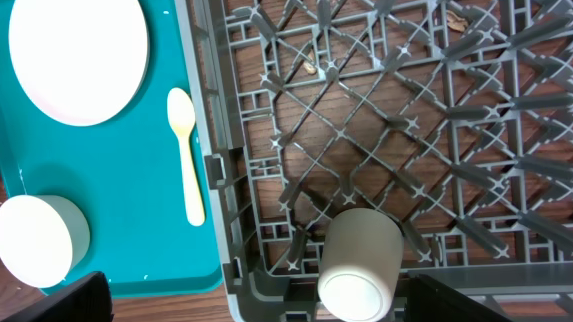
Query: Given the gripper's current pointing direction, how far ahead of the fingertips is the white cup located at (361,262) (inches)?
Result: around 4.9 in
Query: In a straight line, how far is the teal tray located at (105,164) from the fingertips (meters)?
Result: around 0.372 m
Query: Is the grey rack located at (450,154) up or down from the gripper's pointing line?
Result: down
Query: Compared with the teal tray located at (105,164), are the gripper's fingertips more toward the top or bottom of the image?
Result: bottom
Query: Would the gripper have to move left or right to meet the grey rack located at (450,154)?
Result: right
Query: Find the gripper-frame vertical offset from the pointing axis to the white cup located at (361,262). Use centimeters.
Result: down 9.5 cm
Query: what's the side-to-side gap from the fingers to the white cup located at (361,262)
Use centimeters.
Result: right 7.9 cm
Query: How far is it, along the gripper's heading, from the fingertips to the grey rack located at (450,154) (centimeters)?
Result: around 21.8 cm
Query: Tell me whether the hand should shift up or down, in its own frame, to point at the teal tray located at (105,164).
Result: down
